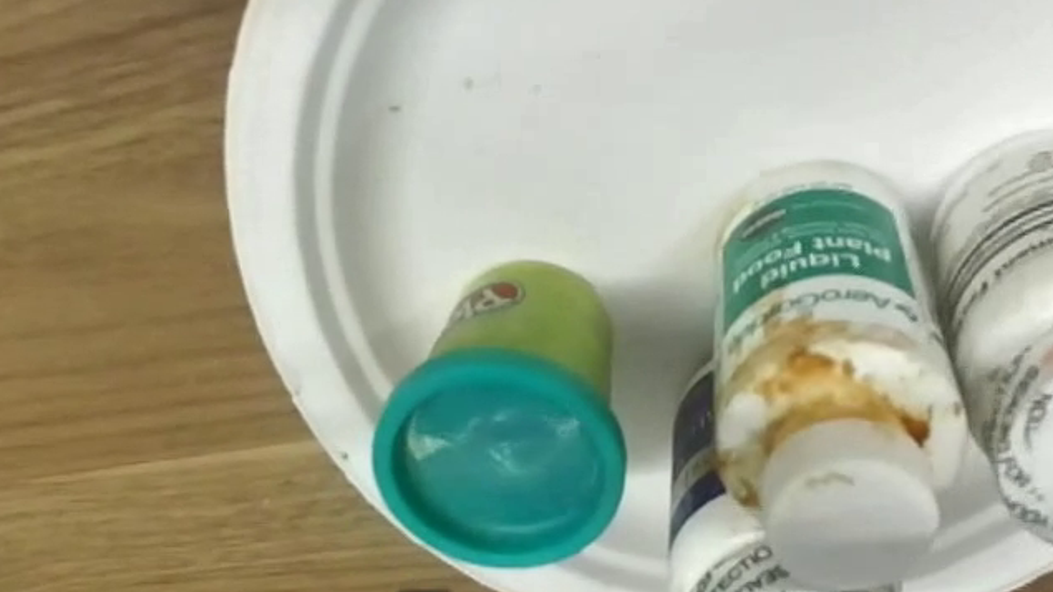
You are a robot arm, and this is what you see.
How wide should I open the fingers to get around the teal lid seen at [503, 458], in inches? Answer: 2.0 in
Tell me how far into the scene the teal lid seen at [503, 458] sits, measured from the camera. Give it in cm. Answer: 24.4 cm
